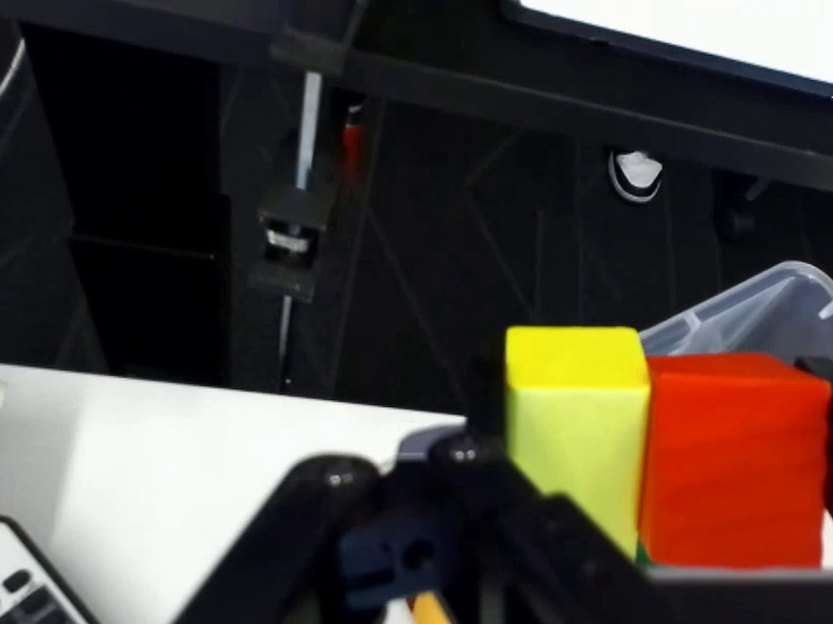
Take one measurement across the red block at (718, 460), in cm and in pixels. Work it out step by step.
Actual size: about 3.5 cm
Opposite edges: (645, 456), (825, 466)
Size in pixels = sqrt((825 - 645)^2 + (466 - 456)^2) = 180 px
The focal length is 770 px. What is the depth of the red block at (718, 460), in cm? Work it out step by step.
Depth = focal length * actual size / size in pixels = 770 * 3.5 / 180 = 15.0 cm
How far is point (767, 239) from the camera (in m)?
1.37
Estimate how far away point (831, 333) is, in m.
0.29
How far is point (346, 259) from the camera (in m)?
1.14
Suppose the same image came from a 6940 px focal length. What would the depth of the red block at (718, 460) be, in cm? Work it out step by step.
Depth = focal length * actual size / size in pixels = 6940 * 3.5 / 180 = 134.9 cm
